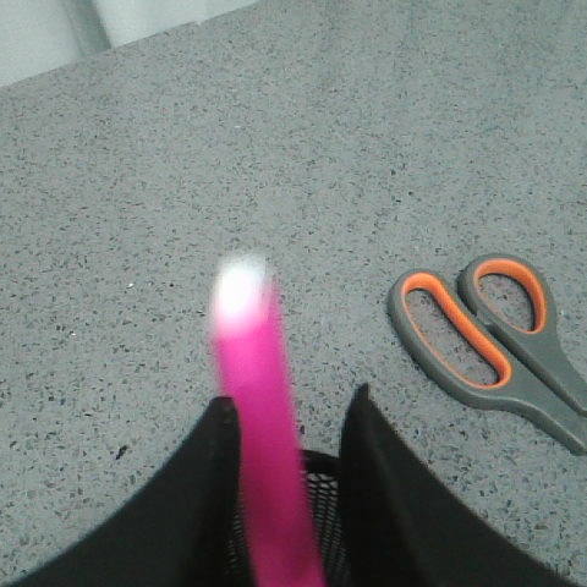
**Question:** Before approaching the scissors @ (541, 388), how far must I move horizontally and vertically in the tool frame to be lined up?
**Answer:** It's 10.7 centimeters to the right and 6.5 centimeters down in the gripper's frame.

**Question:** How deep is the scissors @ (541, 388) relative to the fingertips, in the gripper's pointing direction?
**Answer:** 12.4 centimeters in the pointing direction.

